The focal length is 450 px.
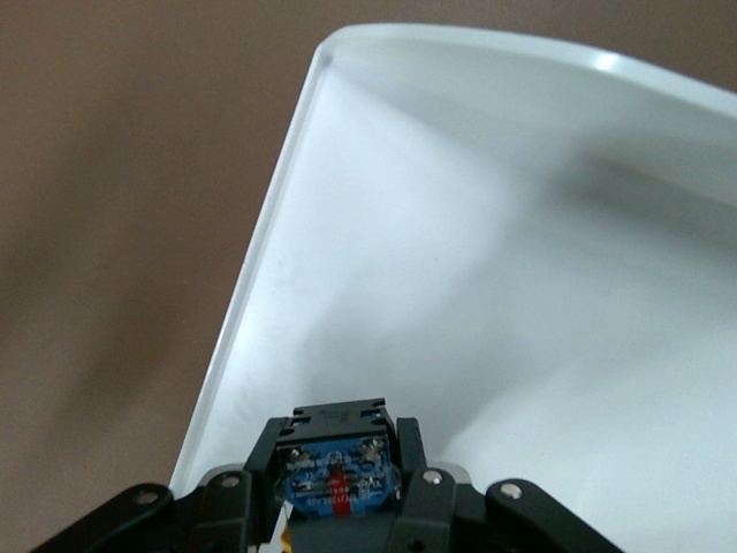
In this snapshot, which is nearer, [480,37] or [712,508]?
[480,37]

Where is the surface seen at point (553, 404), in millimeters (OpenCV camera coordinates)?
(75, 52, 183)

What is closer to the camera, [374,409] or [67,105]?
[374,409]

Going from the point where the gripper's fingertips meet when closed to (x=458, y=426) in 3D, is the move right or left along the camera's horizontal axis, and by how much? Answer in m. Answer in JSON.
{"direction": "right", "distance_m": 0.048}

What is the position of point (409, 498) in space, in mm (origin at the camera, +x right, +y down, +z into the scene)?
(9, 53, 106)

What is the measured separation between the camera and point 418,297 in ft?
0.610

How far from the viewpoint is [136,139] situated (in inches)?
12.10

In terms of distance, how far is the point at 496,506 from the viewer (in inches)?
4.10

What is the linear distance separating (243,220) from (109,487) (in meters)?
0.233

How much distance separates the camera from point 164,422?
0.331 meters

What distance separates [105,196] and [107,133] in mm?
44

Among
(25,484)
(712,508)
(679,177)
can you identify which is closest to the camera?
(679,177)

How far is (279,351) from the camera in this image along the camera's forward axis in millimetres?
190

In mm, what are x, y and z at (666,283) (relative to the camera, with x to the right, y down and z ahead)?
(110, 2, 164)

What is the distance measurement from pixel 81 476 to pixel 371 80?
36.6 centimetres

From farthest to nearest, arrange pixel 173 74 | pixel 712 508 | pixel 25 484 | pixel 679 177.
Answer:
pixel 25 484 > pixel 173 74 > pixel 712 508 > pixel 679 177

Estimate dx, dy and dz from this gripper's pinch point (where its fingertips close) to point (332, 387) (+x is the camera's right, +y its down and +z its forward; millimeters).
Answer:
(-6, -13, 28)

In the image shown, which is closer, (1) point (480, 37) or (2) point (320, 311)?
(1) point (480, 37)

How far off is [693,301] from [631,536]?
95 mm

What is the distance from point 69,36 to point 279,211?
0.252 metres

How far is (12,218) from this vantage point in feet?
1.047

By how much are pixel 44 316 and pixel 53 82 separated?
16.7cm

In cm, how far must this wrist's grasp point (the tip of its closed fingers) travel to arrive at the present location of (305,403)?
3.4

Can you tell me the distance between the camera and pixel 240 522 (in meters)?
0.092

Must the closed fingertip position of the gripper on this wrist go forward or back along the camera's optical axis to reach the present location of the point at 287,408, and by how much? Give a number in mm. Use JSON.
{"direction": "forward", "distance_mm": 28}

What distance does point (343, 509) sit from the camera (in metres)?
0.128

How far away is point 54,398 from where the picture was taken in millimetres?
335
